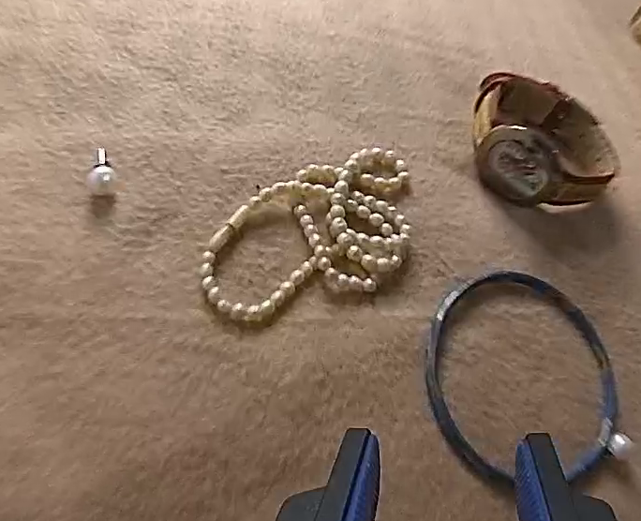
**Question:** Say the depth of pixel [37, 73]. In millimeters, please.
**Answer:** 183 mm

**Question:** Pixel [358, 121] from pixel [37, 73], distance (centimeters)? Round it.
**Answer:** 12 cm

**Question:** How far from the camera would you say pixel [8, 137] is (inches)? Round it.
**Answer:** 7 in

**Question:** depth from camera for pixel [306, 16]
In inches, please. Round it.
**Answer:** 9 in

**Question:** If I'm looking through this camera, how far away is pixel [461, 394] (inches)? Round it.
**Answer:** 6 in

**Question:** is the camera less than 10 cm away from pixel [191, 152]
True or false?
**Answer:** false

